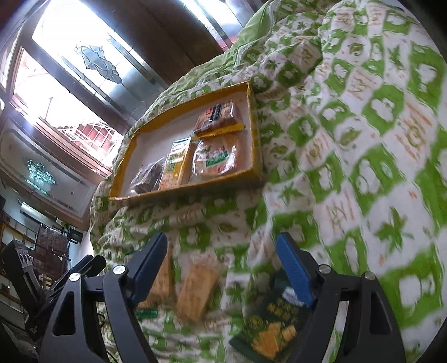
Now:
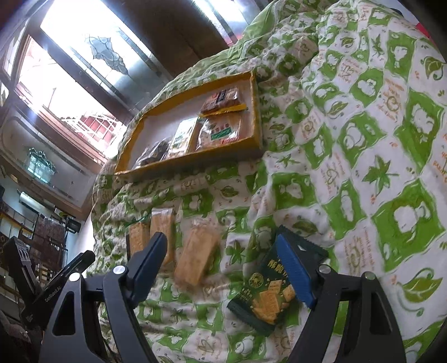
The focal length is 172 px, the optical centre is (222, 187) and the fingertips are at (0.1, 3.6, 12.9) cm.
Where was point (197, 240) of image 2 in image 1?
[196, 278]
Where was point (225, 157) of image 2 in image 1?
[222, 187]
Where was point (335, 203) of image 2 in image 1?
[339, 248]
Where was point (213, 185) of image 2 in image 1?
[211, 219]
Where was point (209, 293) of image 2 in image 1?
[211, 327]
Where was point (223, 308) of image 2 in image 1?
[225, 343]
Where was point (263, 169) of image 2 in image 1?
[263, 207]
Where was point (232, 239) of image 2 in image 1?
[231, 280]
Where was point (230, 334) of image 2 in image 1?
out of view
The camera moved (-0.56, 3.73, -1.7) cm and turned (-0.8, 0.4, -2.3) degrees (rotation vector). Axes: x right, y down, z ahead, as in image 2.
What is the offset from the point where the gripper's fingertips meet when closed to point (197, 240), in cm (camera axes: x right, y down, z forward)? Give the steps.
In image 1: (196, 278)
Lens distortion: too large to triangulate
Depth by eye ≈ 19.2 cm
Right of the camera ≈ -2.9 cm
Down from the camera ≈ 6.1 cm
Offset = (right, down, depth) − fingertips = (-2.9, 6.1, 19.2) − (0.1, 3.6, 12.9) = (-3.0, 2.5, 6.3) cm
Between the fingers? no
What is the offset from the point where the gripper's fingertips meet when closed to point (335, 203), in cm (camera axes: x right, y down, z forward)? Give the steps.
In image 1: (339, 248)
Lens distortion: too large to triangulate
Depth by eye ≈ 13.3 cm
Right of the camera ≈ 10.4 cm
Down from the camera ≈ 1.5 cm
Offset = (right, down, depth) − fingertips = (10.4, 1.5, 13.3) − (0.1, 3.6, 12.9) = (10.3, -2.1, 0.4) cm
Between the fingers? no
